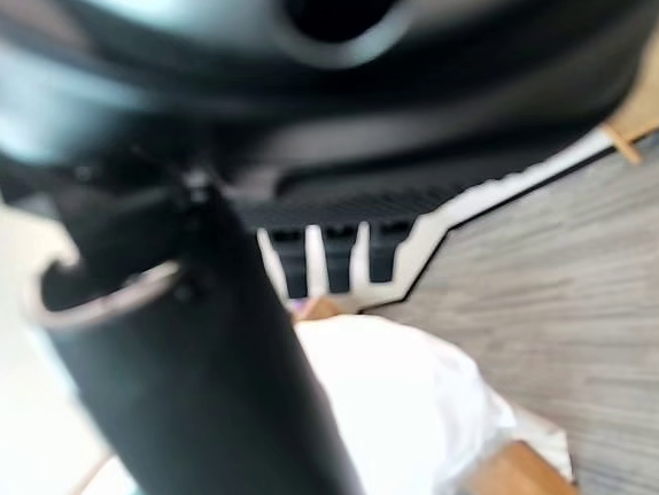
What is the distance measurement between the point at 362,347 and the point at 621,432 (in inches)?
26.13

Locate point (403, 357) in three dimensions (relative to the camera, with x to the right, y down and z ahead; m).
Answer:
(0.139, 0.206, 0.642)

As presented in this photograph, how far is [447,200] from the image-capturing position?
78 mm

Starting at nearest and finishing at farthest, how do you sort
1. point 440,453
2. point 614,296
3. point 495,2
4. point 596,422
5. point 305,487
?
1. point 495,2
2. point 305,487
3. point 440,453
4. point 596,422
5. point 614,296

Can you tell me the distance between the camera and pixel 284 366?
0.208 feet

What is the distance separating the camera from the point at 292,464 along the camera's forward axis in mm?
64

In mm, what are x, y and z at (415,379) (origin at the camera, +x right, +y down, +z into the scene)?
(156, 240, 624)

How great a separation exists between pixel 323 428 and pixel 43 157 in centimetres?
6.6

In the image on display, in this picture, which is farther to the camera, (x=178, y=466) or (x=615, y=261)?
(x=615, y=261)

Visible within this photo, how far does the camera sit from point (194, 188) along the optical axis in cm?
5.7

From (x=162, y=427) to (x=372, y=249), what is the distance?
0.103 meters

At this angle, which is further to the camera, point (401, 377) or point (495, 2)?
point (401, 377)

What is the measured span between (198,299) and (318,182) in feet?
0.088

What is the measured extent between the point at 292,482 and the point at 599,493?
101.3 cm

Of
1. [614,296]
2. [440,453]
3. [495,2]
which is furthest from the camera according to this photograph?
[614,296]

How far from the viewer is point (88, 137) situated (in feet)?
0.158

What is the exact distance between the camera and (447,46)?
1.70 inches

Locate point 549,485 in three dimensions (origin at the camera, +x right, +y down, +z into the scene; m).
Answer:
(0.416, 0.450, 0.640)

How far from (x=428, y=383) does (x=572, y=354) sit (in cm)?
70.5

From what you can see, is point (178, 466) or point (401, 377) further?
point (401, 377)

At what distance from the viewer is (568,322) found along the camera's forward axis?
1134mm

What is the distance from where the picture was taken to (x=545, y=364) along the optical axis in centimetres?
109.1

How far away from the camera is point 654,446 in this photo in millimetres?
706
